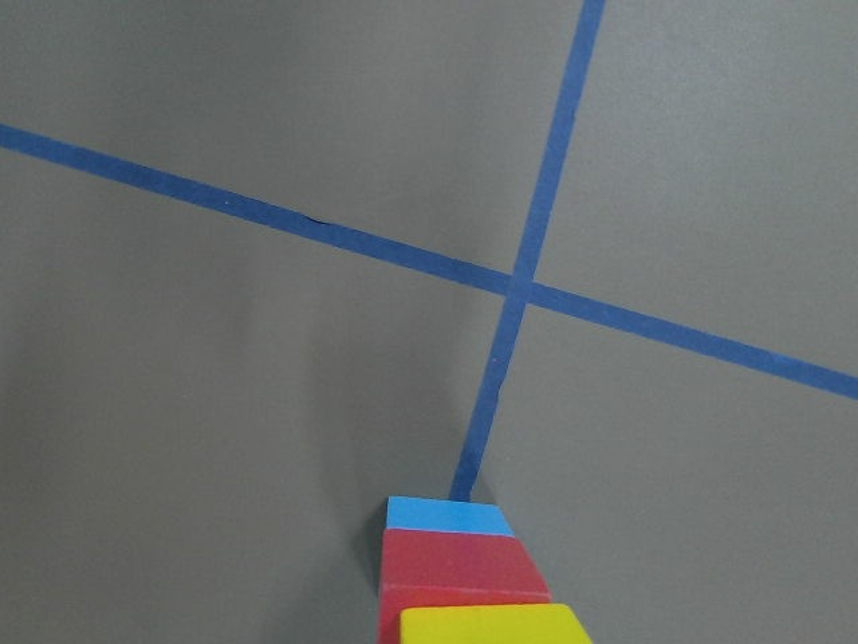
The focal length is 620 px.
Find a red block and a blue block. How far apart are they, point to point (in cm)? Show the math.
Red block: pixel (431, 569), depth ≈ 19.1 cm
Blue block: pixel (433, 515), depth ≈ 24.9 cm
Offset across the image ≈ 0.2 cm
Depth offset = 24.9 − 19.1 = 5.8 cm
Distance = √(offset across the image² + depth offset²) = √(0.2² + 5.8²) = 5.8 cm
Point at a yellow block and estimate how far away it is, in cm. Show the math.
Position in the image: (511, 623)
Edges: (401, 623), (579, 623)
Apparent span = 579 − 401 = 178 px
Actual span ≈ 4.7 cm
Depth = focal length × actual span ÷ apparent span = 620 × 4.7 ÷ 178 = 16.4 cm
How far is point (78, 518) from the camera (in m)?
0.271
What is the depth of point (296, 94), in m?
0.276
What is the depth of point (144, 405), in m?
0.273
